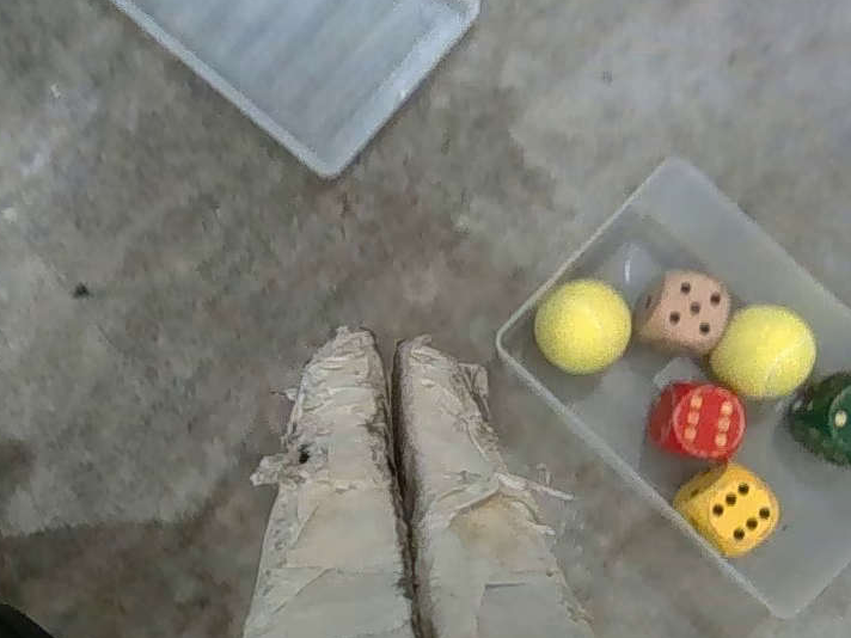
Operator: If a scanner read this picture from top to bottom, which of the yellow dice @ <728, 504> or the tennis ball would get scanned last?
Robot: the yellow dice
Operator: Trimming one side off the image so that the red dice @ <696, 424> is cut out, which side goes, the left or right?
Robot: right
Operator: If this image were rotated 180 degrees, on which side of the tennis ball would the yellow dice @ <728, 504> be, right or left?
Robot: left
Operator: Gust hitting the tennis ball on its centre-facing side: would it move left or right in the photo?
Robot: right
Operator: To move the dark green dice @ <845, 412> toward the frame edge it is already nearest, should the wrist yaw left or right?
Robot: left
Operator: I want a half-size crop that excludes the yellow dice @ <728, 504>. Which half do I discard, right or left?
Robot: right
